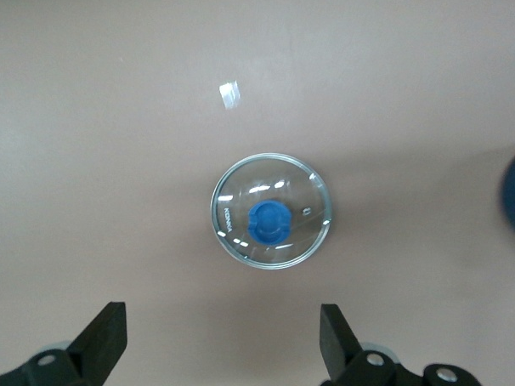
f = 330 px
Right or left: which way to slide the gripper toward the lid at (270, 202)? right
The lid at (270, 202): how far above or below the gripper axis, as the wrist camera sees it? 15 mm up
How much more forward travel do the fingers need to be level with the lid at (270, 202)? 279 mm
